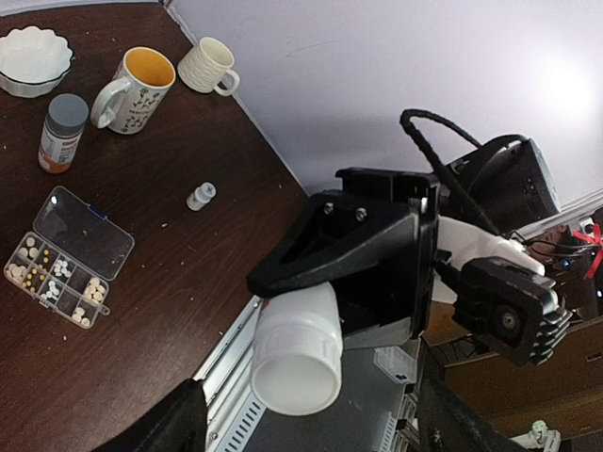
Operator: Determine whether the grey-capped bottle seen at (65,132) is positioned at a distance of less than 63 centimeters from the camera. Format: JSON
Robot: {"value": true}
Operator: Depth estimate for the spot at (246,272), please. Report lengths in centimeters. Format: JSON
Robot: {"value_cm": 53.5}
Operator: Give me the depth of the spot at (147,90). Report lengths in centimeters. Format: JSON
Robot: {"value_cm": 36.9}
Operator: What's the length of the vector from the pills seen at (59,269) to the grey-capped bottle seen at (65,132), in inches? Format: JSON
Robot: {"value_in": 6.4}
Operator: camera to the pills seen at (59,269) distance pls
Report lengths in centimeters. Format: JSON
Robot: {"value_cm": 30.1}
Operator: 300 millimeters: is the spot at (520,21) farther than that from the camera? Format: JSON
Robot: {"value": true}
